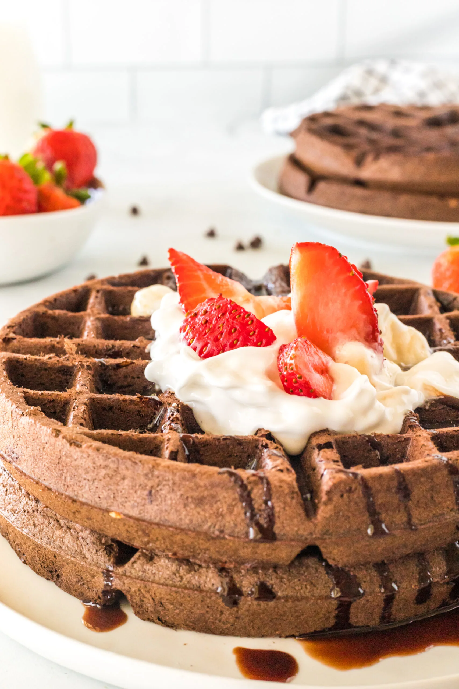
| depth reading for the chocolate syrup drizzle at [250, 508] | 317 millimeters |
| the red strawberry at [217, 284] observed depth | 396 millimeters |
| the syrup puddle on plate at [266, 664] depth (from camera) | 316 millimeters |
| camera-to-point at [444, 437] distance | 348 millimeters |
| the point at [400, 538] depth estimate | 323 millimeters |
| depth at the point at [128, 501] | 322 millimeters |
| distance between the chocolate syrup drizzle at [250, 508] and the red strawberry at [217, 284] | 103 millimeters |
| the point at [385, 431] distance from lens | 352 millimeters |
